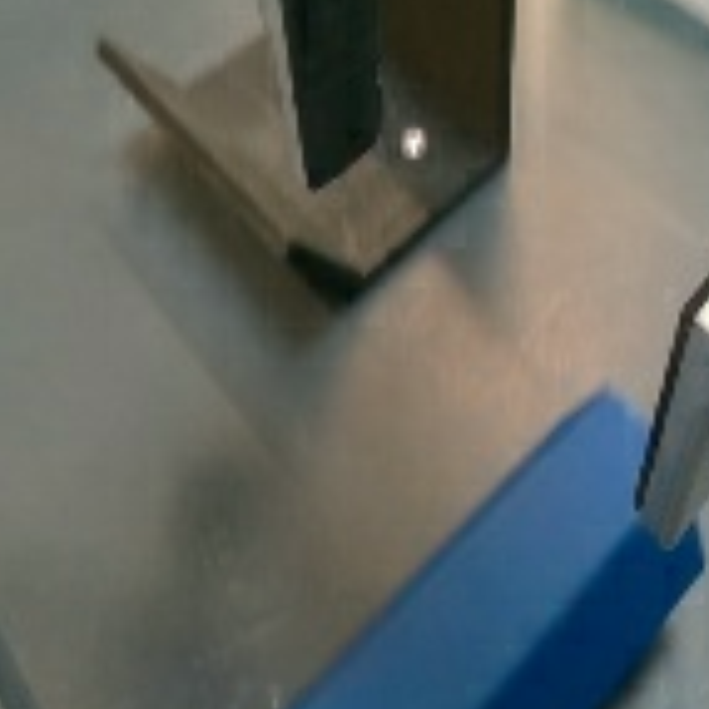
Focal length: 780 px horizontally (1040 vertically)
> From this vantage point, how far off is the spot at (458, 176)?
29.9 centimetres
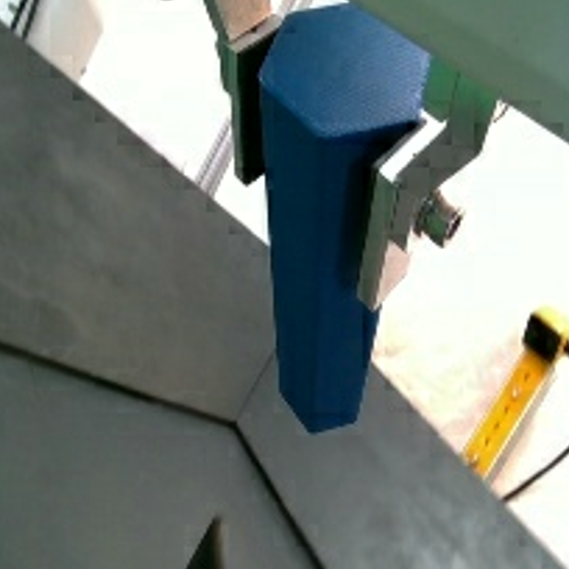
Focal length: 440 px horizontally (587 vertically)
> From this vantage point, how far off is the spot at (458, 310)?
63.7 centimetres
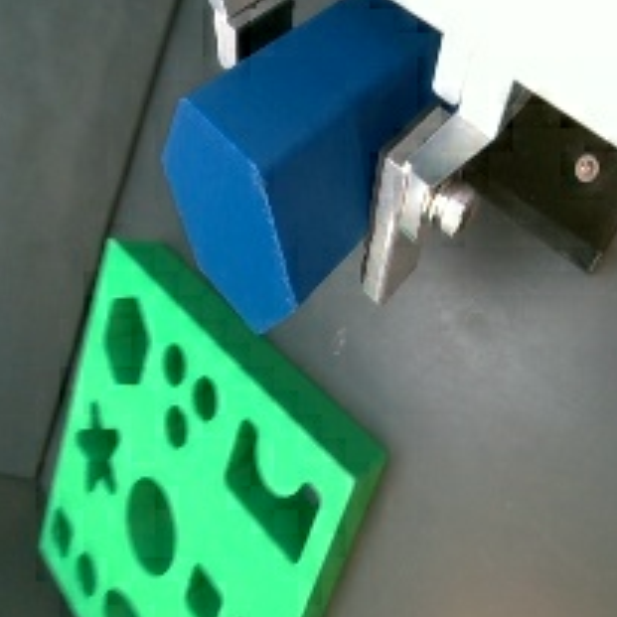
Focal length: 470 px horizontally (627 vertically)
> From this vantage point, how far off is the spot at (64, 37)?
35.5 centimetres
